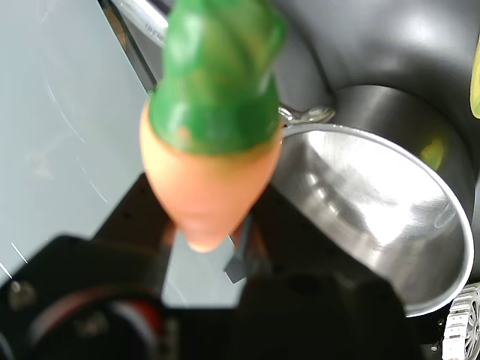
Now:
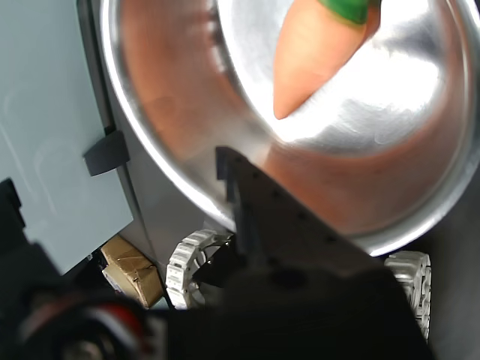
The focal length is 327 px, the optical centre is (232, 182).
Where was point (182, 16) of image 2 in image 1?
[294, 177]
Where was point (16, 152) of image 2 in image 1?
[171, 279]
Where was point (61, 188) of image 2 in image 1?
[214, 295]
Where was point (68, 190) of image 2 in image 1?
[219, 294]
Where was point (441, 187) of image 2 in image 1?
[460, 271]
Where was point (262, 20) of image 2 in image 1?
[347, 166]
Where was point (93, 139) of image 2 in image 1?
[231, 253]
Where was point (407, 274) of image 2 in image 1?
[467, 301]
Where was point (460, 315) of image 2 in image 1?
out of view
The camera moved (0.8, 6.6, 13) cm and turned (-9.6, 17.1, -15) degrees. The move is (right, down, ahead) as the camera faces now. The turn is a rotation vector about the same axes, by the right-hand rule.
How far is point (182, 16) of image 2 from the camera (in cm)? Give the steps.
Same point in image 1: (294, 177)
Lens distortion: too large to triangulate
Estimated depth ≈ 21.5 cm
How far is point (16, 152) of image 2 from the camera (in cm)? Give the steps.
Same point in image 1: (171, 279)
Lens distortion: too large to triangulate
Estimated depth ≈ 34.2 cm
